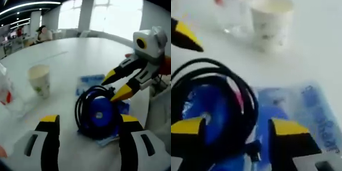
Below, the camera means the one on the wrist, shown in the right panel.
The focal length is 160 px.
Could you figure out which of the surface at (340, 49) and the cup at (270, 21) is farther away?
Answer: the surface at (340, 49)
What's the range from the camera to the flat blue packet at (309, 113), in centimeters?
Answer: 17 cm
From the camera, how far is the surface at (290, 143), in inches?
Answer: 3 in
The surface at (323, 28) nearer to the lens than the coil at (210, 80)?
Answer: no
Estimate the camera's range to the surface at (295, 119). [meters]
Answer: 0.17 m
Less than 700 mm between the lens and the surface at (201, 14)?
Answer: yes
